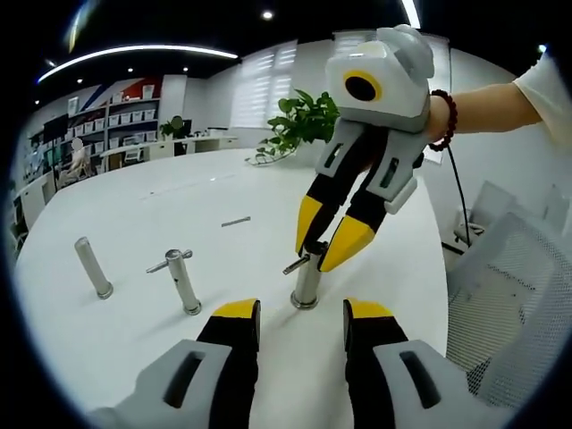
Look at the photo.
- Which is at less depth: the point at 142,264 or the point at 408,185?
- Pretty sure it's the point at 408,185.
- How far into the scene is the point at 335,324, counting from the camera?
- Its depth is about 5.8 inches.
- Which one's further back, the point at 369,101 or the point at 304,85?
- The point at 304,85 is farther.
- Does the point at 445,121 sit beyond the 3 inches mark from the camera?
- Yes.
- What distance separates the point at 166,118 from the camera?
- 137.3 inches or so.
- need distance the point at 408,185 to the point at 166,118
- approx 215.3 inches
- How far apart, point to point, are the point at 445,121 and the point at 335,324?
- Roughly 8.5 inches in a straight line.
